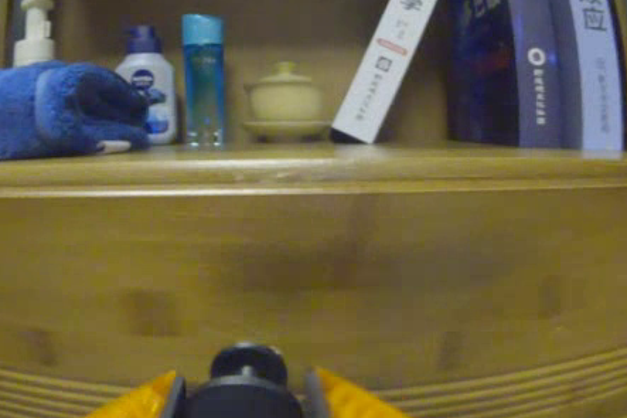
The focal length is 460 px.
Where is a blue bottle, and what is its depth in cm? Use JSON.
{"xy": [203, 30], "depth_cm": 40.0}
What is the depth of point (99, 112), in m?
0.263
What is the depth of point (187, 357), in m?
0.160
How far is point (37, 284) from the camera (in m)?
0.158
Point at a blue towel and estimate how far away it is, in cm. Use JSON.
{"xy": [51, 108], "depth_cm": 21.7}
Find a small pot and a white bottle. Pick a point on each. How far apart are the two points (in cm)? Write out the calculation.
Small pot: pixel (283, 97), depth ≈ 39.4 cm
White bottle: pixel (146, 68), depth ≈ 42.4 cm
Gap across the image ≈ 13.7 cm
Depth gap = 42.4 - 39.4 = 3.0 cm
Straight-line distance = √(gap across the image² + depth gap²) = √(13.7² + 3.0²) = 14.0 cm
